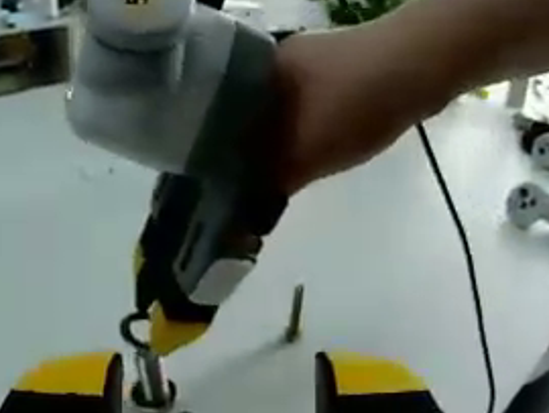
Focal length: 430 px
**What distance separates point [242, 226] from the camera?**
approx. 7.1 in

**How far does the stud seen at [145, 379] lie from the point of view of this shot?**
approx. 10.9 in

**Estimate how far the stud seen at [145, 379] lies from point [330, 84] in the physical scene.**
approx. 9.1 in

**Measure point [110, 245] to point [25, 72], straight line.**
approx. 170.2 in

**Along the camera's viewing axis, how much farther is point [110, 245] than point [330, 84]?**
approx. 12.1 in

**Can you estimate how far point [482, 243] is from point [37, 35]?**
approx. 188.0 in

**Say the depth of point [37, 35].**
approx. 153.0 in

